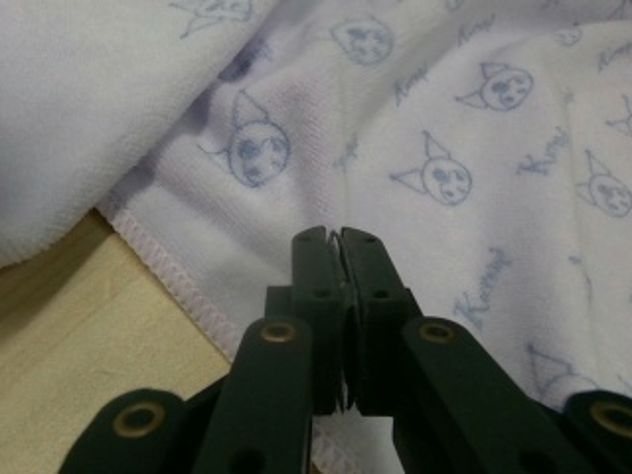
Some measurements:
distance from camera to the towel at x=516, y=149 (cm)? Format: JSON -> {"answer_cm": 18.0}
Please report the distance between the lens and the surface at x=423, y=281. Measure in cm. Format: JSON -> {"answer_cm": 14.2}
How far apart are the surface at x=239, y=350 and the towel at x=516, y=149 in real space, point to point (cm)? Format: JSON -> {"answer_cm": 15.8}
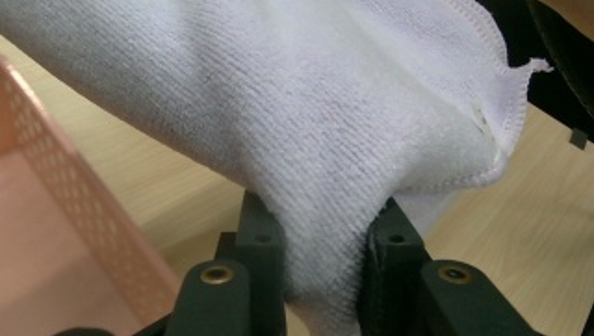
distance from camera to the cloth at x=271, y=103 (cm)? Format: JSON -> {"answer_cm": 8.7}
Please report the distance between the lens and the surface at x=427, y=155. Measure in cm. Format: JSON -> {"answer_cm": 9.6}
How far apart are the cloth at x=271, y=103 and the surface at x=427, y=155 in real space, point to point (cm)? Format: JSON -> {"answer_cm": 3.8}
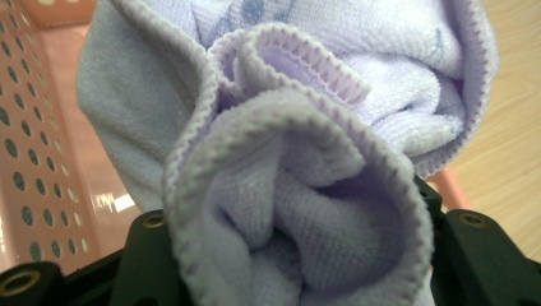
distance from camera to the basket floor at x=106, y=199 (cm)? Format: JSON -> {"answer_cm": 18.4}
Please report the distance between the lens and the surface at x=29, y=165. Measure in cm. Format: JSON -> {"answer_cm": 12.9}
How far apart are the surface at x=489, y=140 and the surface at x=466, y=242 in real space, point to point (cm)? Format: JSON -> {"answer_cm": 30.4}
